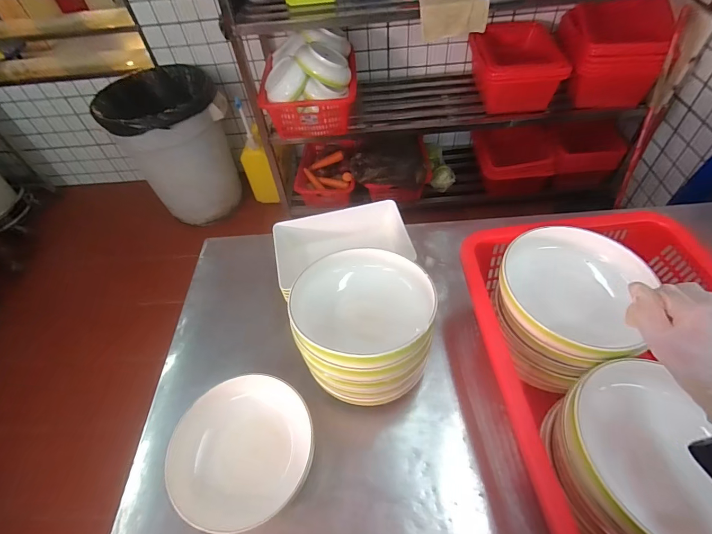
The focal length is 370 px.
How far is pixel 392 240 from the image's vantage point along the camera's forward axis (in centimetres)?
90.6

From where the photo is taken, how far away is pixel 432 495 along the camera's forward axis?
24.65 inches

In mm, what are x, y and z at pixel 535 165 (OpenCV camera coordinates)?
(929, -527, 1918)

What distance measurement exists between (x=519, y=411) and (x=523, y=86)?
1546 mm

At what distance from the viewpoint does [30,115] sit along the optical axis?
2.15m

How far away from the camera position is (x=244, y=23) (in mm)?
1426

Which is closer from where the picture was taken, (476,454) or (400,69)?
(476,454)

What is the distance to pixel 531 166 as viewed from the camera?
1.91 m

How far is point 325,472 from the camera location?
0.65 m

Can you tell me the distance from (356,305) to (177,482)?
0.40 metres

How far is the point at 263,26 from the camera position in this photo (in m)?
1.45

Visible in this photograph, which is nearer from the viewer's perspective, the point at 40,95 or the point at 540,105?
the point at 540,105

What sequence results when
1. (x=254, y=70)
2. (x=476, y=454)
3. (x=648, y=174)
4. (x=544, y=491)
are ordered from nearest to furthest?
(x=544, y=491), (x=476, y=454), (x=648, y=174), (x=254, y=70)

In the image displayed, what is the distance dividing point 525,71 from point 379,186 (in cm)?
79.6

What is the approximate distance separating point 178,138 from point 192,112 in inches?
5.25

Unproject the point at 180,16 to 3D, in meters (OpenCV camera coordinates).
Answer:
(-0.849, -1.210, 1.795)

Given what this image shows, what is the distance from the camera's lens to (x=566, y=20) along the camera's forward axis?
169.3 centimetres

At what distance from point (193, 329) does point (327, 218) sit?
0.40m

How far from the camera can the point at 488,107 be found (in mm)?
1697

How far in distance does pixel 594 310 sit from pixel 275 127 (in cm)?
149.9

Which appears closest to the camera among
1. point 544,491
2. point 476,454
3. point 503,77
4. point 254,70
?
point 544,491

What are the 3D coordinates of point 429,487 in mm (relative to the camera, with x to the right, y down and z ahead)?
(125, 376, 633)
